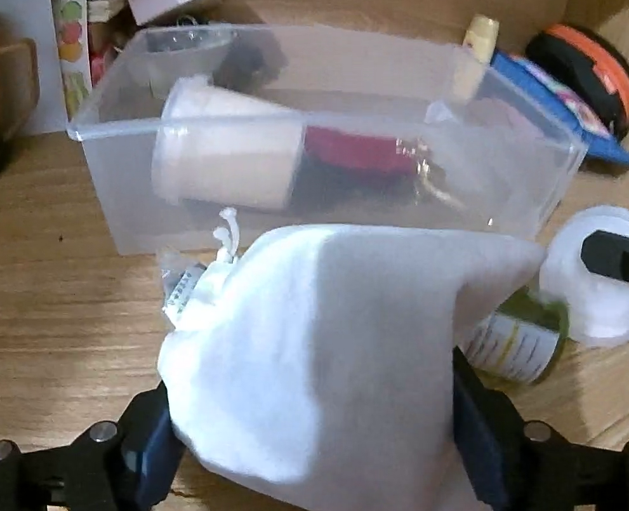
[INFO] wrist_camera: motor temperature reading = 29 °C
Where along the depth axis is the white cup located at x=227, y=154, counting from the camera, in centimeters? Reply in plain English.
The depth of the white cup located at x=227, y=154 is 14.7 cm.
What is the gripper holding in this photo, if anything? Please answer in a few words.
A white drawstring pouch
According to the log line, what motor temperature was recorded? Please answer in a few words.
29 °C
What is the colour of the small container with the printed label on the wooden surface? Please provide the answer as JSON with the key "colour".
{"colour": "green"}
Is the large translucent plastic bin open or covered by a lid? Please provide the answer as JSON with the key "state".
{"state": "open"}
